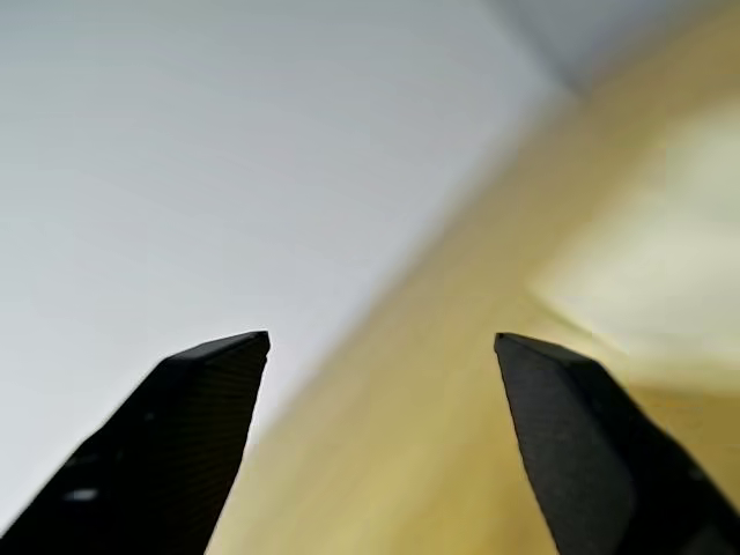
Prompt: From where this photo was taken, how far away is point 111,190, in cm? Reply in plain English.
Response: Point 111,190 has a depth from the camera of 54.6 centimetres.

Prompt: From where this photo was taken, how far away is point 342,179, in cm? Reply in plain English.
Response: Point 342,179 has a depth from the camera of 62.9 centimetres.

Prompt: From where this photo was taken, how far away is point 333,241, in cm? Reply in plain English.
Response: Point 333,241 has a depth from the camera of 62.9 centimetres.

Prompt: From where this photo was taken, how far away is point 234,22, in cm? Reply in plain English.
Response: Point 234,22 has a depth from the camera of 59.2 centimetres.

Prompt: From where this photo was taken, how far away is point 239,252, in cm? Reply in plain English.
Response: Point 239,252 has a depth from the camera of 59.3 centimetres.

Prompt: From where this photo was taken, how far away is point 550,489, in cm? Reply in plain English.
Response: Point 550,489 has a depth from the camera of 7.1 centimetres.

